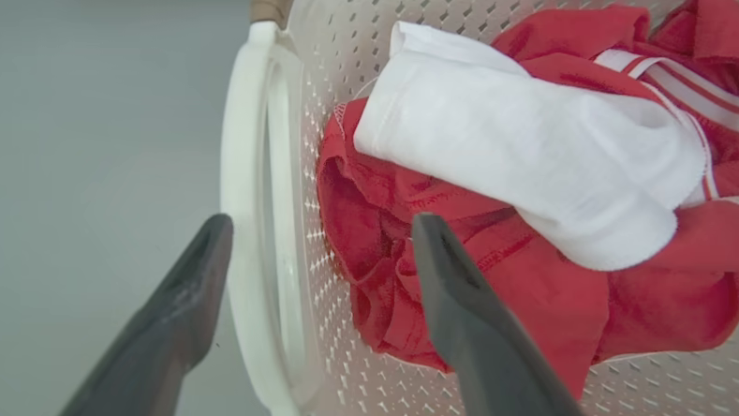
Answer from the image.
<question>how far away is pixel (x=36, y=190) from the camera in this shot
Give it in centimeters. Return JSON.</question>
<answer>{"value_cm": 26.8}</answer>
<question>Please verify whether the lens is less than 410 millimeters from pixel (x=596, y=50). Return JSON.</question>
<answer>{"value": true}</answer>
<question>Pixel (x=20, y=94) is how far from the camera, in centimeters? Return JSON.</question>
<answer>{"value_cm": 27.0}</answer>
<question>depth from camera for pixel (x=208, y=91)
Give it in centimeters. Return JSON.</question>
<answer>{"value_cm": 28.0}</answer>
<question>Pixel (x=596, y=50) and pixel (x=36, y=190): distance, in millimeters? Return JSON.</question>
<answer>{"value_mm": 321}</answer>
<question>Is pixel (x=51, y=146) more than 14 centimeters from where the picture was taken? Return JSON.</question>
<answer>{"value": true}</answer>
